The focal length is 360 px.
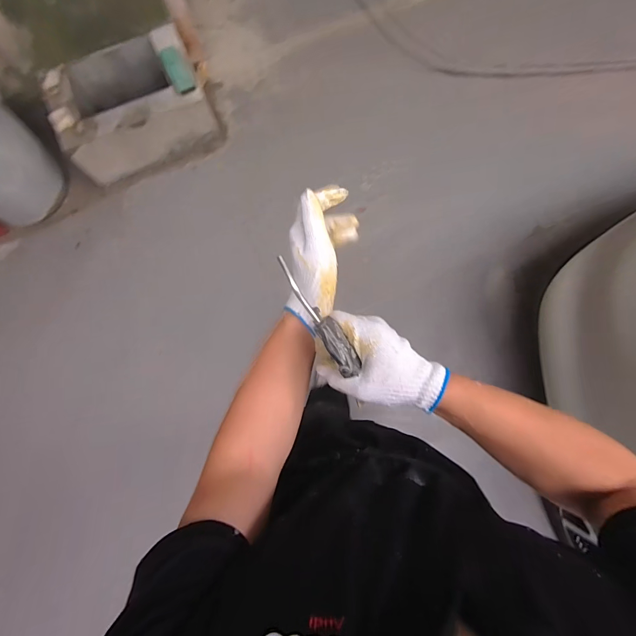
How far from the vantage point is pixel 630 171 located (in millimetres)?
1258

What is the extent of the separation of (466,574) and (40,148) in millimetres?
2018

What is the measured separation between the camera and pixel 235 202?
172.3 cm

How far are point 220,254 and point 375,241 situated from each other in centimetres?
75.1

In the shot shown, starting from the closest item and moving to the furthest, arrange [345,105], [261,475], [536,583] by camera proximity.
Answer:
[536,583] → [261,475] → [345,105]

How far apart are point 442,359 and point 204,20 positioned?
1983 mm

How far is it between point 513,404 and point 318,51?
1910 millimetres

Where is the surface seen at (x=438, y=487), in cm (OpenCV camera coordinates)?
(12.3, 17.4, 36.4)

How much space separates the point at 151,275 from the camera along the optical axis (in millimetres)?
1647

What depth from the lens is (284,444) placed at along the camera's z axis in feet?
1.27

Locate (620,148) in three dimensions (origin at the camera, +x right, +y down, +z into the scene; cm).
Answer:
(108.6, -60.8, 127.7)

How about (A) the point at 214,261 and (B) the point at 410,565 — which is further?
(A) the point at 214,261

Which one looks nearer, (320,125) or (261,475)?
(261,475)

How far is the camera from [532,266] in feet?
4.78

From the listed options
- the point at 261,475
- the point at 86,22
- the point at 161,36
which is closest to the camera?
the point at 261,475

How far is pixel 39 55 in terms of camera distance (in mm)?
1366

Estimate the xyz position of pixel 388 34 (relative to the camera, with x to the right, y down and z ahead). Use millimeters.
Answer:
(325, -1306, 1638)

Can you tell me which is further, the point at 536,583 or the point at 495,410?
the point at 495,410

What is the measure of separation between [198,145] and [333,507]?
5.579 feet

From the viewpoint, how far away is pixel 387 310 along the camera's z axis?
5.424 ft

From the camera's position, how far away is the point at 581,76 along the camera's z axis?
5.686ft

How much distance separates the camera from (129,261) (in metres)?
1.61

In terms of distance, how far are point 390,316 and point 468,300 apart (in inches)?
13.55
